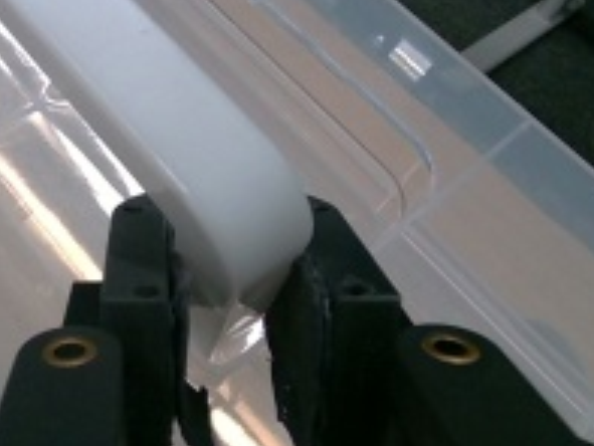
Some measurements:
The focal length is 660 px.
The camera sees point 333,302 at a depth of 3.1in.
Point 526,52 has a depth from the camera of 60.8in.
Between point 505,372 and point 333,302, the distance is 0.7in.
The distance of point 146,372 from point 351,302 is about 1.0in.
